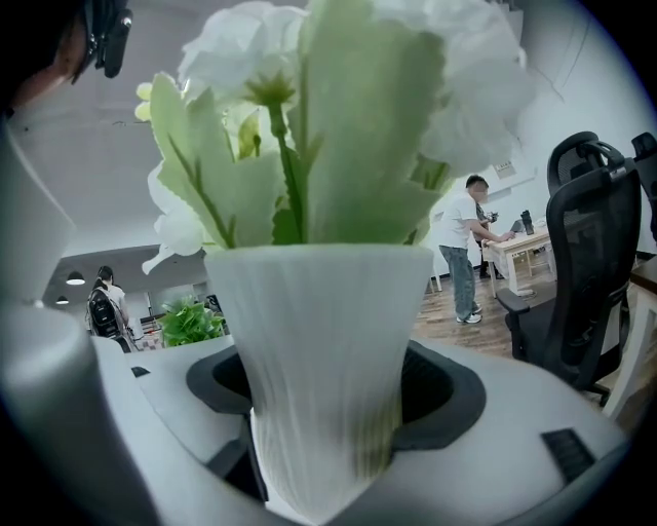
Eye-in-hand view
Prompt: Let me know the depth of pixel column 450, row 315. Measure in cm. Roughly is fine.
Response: The depth is 161 cm.

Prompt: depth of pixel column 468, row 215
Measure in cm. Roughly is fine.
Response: Close to 119 cm.

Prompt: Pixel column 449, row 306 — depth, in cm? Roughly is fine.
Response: 184 cm.

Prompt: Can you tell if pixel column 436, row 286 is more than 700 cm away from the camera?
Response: Nope.

